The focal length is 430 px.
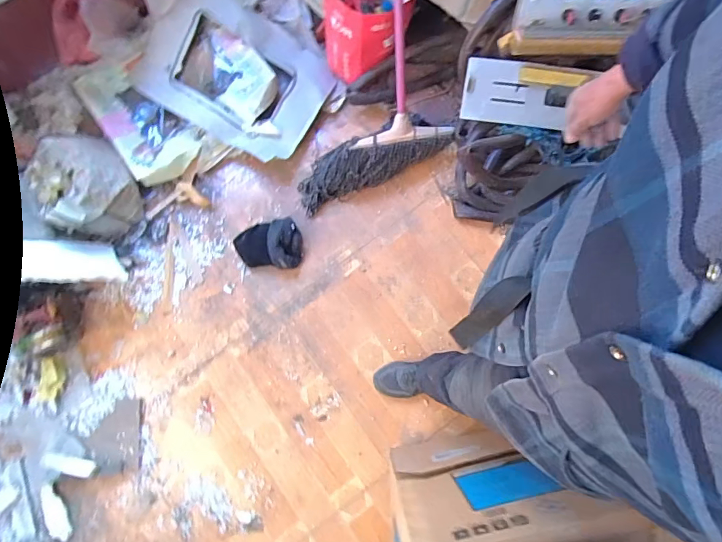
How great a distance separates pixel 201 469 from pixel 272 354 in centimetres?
40.5

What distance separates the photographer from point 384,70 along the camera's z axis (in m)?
1.45

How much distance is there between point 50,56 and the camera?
4.744ft

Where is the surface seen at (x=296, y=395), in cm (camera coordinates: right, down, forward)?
(-20.5, 39.4, 136.5)

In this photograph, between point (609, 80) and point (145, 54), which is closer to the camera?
point (609, 80)

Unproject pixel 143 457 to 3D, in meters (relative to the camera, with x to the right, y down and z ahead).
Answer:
(-0.664, 0.571, 1.320)

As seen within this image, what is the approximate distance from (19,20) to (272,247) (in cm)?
101.2

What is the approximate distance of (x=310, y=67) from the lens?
1497 mm

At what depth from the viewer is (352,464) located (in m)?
1.33

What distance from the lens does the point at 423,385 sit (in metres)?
1.25

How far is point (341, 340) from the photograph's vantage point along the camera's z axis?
1.40 m

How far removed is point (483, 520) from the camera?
70.8 centimetres

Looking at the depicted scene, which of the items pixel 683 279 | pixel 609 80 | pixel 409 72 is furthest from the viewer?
pixel 409 72

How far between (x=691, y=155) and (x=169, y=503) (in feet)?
4.97

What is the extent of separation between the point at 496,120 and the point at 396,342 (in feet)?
2.49

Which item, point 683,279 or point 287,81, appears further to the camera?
point 287,81

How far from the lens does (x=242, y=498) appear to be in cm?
130.2

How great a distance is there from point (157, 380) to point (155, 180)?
646 mm

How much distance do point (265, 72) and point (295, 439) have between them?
1189 millimetres

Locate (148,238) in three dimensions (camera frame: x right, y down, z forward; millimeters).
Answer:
(-705, -107, 1429)

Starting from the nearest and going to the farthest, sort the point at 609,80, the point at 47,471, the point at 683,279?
the point at 683,279 → the point at 609,80 → the point at 47,471

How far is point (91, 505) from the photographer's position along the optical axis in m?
1.29

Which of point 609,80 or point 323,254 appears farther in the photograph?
point 323,254
